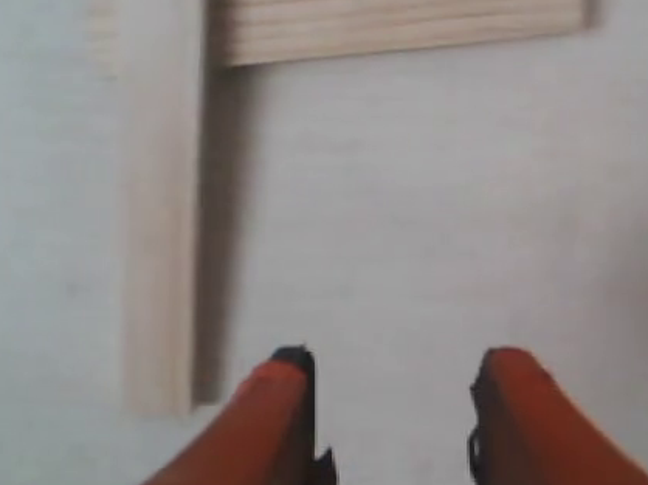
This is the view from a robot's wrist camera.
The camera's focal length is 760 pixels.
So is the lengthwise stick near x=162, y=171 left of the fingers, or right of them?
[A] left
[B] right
A
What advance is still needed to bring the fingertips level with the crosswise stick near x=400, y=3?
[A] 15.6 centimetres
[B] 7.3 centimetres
B
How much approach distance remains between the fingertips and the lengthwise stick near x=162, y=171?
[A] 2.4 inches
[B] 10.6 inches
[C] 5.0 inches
A
